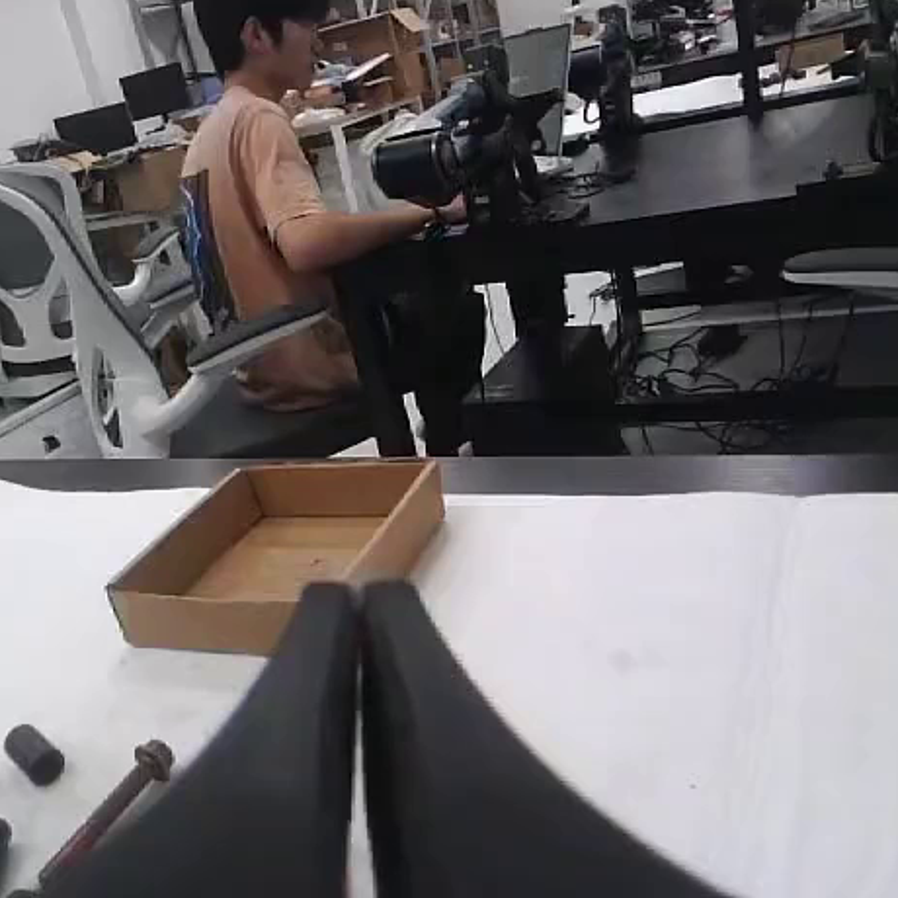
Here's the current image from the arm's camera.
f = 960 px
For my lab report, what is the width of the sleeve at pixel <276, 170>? 3.9 inches.
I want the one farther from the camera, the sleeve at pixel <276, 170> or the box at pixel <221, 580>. The sleeve.
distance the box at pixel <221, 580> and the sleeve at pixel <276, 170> 42.6 inches.
